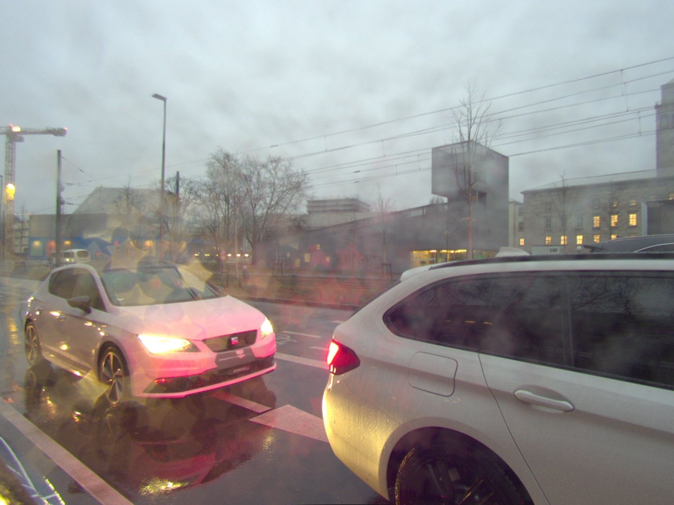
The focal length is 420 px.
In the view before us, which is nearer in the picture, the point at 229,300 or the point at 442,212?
the point at 229,300

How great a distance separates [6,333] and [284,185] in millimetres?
72109

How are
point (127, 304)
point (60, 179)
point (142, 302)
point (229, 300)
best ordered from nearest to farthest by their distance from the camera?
point (229, 300)
point (142, 302)
point (127, 304)
point (60, 179)

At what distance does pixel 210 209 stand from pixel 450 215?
4477cm

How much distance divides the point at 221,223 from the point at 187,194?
881 cm

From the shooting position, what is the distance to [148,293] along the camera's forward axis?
6.02m

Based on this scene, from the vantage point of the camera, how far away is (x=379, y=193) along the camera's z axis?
2574 centimetres

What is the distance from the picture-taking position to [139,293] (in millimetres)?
6774

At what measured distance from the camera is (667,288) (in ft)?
5.33

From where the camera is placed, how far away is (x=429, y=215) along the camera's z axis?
148ft

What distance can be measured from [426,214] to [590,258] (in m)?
44.6

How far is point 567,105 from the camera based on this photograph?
1.75 metres

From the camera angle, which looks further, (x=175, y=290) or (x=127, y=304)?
(x=127, y=304)

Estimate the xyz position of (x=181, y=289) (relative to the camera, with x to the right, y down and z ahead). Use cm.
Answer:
(-236, 55, 649)

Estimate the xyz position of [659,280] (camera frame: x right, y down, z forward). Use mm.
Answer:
(1270, 107, 1619)

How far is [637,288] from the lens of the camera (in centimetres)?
168

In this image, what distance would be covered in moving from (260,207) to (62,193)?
40.9 metres

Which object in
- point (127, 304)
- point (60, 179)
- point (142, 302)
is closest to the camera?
point (142, 302)

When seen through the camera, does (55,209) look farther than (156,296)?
Yes

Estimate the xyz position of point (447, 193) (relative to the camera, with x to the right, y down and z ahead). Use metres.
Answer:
(11.76, -6.04, 44.14)

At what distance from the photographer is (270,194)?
7321cm

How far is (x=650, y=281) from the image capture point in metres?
1.65

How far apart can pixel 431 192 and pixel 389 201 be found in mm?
20934
